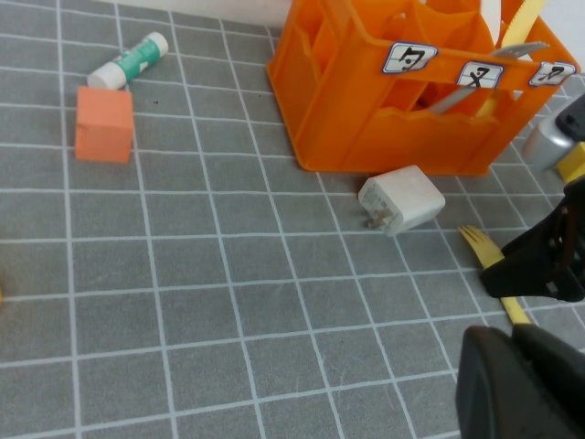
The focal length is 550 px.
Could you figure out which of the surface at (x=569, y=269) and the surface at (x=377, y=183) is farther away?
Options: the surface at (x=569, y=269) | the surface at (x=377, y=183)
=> the surface at (x=377, y=183)
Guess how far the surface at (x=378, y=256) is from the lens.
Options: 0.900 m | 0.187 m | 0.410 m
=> 0.410 m
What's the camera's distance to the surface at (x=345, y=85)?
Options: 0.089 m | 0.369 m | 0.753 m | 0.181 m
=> 0.369 m
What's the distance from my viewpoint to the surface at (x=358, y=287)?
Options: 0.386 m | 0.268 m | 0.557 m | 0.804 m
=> 0.386 m
